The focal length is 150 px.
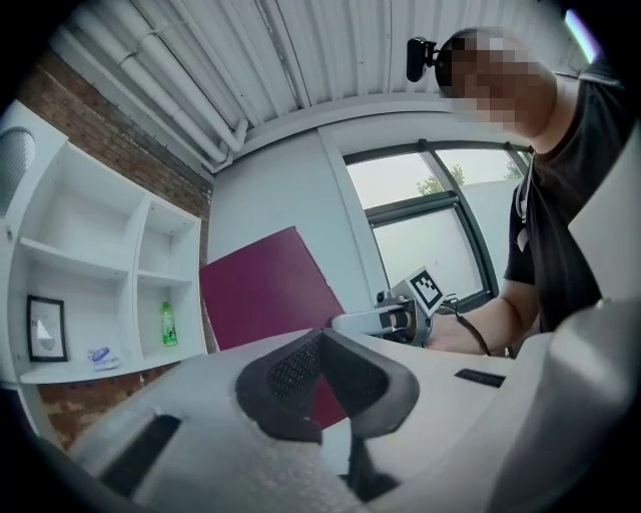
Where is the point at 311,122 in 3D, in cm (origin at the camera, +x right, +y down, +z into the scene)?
(-7.2, -106.9, 99.4)

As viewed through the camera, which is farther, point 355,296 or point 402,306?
point 355,296

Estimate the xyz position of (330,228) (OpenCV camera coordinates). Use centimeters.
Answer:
(5.3, -14.7, 85.8)

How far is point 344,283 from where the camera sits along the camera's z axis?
0.778m

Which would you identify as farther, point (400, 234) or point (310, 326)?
point (400, 234)

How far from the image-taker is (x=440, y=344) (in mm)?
169

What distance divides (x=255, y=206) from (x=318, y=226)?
0.501m

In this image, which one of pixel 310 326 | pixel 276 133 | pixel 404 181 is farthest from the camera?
pixel 404 181

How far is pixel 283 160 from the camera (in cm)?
105.7

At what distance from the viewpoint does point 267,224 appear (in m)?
0.944

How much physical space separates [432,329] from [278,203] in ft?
3.311

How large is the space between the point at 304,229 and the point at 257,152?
3.085 feet

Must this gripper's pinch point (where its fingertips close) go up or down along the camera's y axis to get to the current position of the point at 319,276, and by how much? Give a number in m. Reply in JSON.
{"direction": "up", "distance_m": 0.023}

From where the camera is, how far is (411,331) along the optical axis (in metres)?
0.169

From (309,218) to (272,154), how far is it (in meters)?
0.736

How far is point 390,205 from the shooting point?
108.8cm

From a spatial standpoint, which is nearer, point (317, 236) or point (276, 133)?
point (317, 236)

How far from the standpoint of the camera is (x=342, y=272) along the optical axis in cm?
79.2

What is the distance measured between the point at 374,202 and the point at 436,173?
28.78 inches

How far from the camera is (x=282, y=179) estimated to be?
1009 millimetres

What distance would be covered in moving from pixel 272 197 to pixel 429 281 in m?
1.027

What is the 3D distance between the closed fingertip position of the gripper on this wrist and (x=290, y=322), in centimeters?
8.4

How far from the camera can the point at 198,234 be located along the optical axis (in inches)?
25.29

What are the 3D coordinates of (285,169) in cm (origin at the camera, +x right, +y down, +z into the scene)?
(-26.0, -63.3, 102.8)

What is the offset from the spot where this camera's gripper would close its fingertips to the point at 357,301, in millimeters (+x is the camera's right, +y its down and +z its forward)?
(178, 187, 636)

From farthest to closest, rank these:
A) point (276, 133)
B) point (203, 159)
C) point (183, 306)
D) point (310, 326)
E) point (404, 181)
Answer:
point (404, 181) → point (276, 133) → point (203, 159) → point (183, 306) → point (310, 326)

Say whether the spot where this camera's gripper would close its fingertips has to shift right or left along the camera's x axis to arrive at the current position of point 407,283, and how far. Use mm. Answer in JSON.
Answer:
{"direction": "right", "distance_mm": 115}
